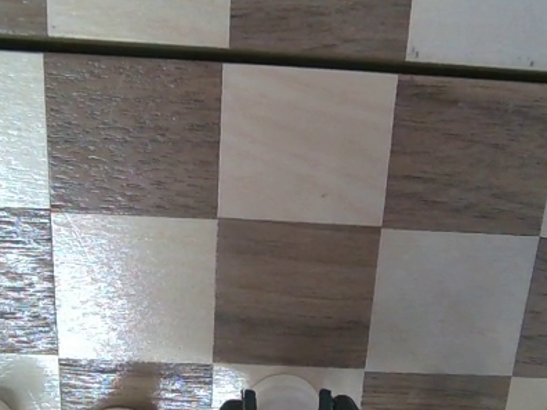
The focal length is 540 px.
<question>Can you tell how far the surface at (89, 384) is from the camera (mm)? Format: JSON</question>
<answer>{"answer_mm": 106}</answer>
<question>The surface at (546, 22) is how far from the camera (mm)? Format: JSON</question>
<answer>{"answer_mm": 95}</answer>
<question>How far is the surface at (149, 265) from where the picture was taken (mm)? Format: JSON</question>
<answer>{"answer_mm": 101}</answer>
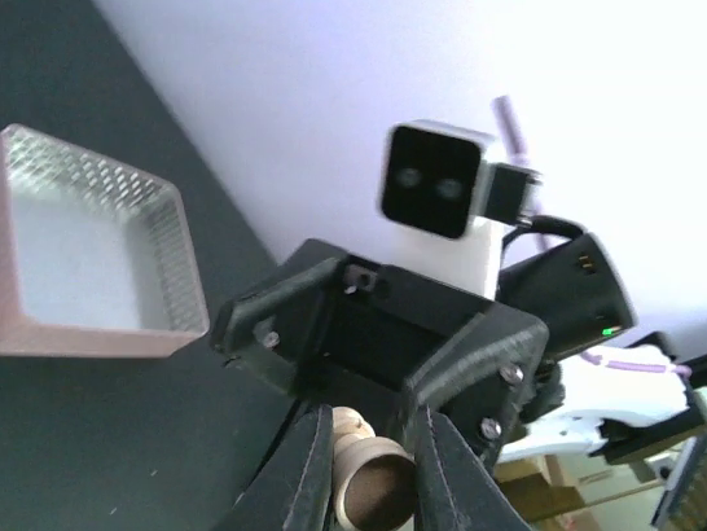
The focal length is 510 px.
<question>Can you tell how far the surface at (79, 12) is from the camera (mm)? Format: JSON</question>
<answer>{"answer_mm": 631}</answer>
<question>The surface at (506, 411) is how far from the camera (mm)? Format: JSON</question>
<answer>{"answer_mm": 184}</answer>
<question>How far is the surface at (433, 140) from where the picture was taken (mm)? Format: JSON</question>
<answer>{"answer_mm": 197}</answer>
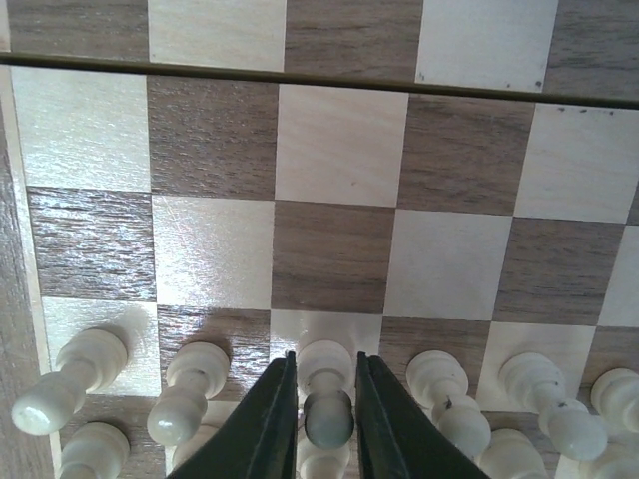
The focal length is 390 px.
<question>Can you tell how far the surface at (289, 298) is from the camera (mm)? Format: JSON</question>
<answer>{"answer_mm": 105}</answer>
<question>The surface at (419, 64) is how far from the camera (mm)? Format: JSON</question>
<answer>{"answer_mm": 90}</answer>
<question>How far is the surface at (509, 207) from where the picture was taken (mm)? Format: JSON</question>
<answer>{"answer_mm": 99}</answer>
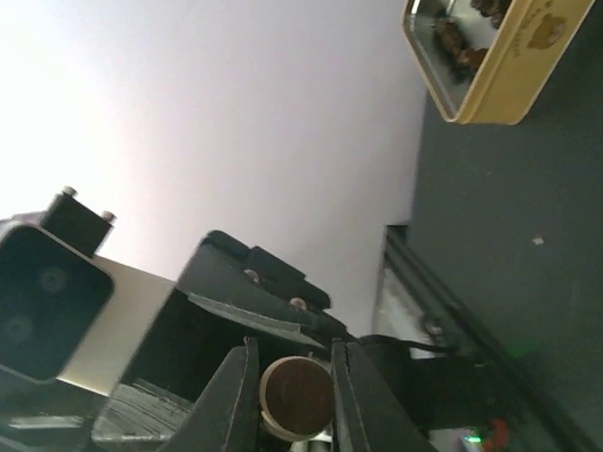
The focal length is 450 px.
<question>Can you tell how far the surface at (541, 65) is from the camera (mm)? Format: JSON</question>
<answer>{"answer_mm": 334}</answer>
<question>The surface at (508, 123) is how far from the camera (mm)? Format: JSON</question>
<answer>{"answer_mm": 383}</answer>
<question>How far is the surface at (585, 102) from where the picture was taken (mm)? Format: JSON</question>
<answer>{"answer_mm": 310}</answer>
